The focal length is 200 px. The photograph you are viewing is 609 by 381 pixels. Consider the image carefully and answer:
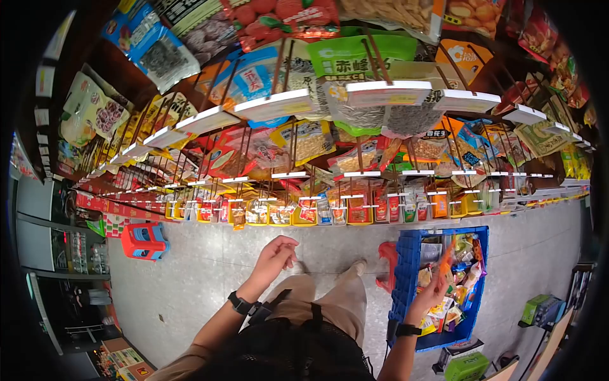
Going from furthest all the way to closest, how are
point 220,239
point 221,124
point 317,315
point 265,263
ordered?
point 220,239, point 317,315, point 265,263, point 221,124

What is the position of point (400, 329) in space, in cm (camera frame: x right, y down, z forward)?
(27.2, 39.9, 42.8)

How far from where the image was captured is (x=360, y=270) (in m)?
1.384

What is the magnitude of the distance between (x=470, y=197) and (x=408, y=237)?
857 millimetres

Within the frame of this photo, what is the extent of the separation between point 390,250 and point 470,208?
2.327 feet

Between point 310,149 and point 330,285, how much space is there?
1236 mm

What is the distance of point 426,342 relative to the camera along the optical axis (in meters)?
0.658

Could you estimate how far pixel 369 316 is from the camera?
4.394 ft

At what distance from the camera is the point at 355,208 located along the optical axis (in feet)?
4.318

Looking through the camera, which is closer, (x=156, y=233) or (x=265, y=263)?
(x=265, y=263)

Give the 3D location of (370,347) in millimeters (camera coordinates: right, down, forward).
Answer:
(549, 1341, 1268)

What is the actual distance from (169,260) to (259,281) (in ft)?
7.833

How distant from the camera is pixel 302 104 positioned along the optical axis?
18.7cm

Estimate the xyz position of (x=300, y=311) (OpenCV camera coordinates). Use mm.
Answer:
(-23, 340, 500)

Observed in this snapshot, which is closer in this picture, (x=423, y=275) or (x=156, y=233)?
(x=423, y=275)

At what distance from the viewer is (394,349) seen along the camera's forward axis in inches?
15.94

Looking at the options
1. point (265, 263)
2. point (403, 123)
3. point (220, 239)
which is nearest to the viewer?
point (403, 123)

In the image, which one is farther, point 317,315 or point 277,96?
point 317,315

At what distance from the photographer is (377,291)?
4.475 ft

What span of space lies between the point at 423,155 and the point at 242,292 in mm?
703

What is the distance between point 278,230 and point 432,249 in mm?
1229

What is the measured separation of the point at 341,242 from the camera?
146.8 cm

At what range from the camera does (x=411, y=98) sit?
0.538 ft
